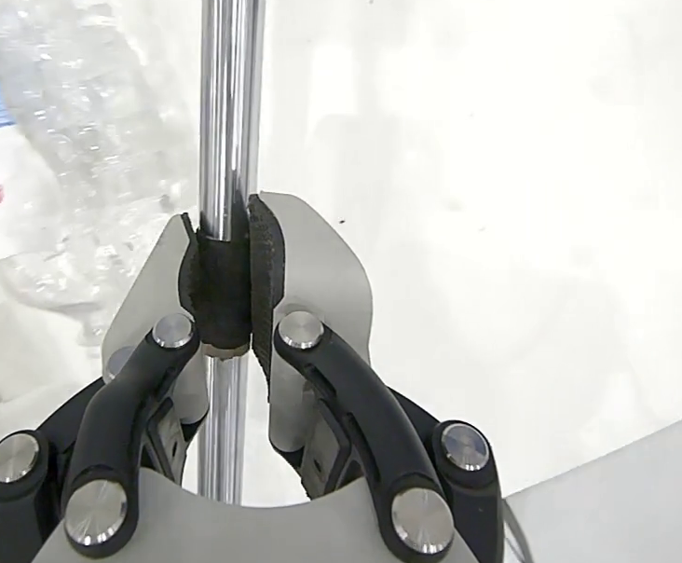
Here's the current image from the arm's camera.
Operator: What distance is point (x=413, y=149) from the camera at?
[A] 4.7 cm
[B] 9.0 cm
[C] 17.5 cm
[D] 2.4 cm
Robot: [C]
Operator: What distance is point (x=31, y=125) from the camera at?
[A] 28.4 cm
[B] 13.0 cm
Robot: [B]
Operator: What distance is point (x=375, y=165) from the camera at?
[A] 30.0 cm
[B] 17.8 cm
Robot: [B]
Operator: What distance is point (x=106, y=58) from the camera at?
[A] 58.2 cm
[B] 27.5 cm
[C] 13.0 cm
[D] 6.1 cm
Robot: [C]
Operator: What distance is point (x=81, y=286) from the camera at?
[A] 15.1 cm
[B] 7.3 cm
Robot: [A]
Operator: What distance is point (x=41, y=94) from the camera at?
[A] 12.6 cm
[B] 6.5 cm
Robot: [A]
